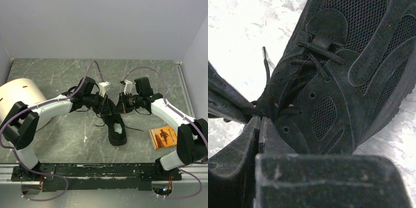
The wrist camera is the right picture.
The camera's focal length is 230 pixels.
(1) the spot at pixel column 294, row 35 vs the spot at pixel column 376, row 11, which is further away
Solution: the spot at pixel column 294, row 35
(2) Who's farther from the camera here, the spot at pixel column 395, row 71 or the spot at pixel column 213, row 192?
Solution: the spot at pixel column 395, row 71
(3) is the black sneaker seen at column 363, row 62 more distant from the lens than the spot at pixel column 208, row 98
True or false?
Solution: true
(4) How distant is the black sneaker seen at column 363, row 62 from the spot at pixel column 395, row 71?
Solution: roughly 2.9 centimetres
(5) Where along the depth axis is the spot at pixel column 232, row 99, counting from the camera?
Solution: roughly 13.3 centimetres
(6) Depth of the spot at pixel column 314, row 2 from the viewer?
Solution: roughly 17.3 centimetres
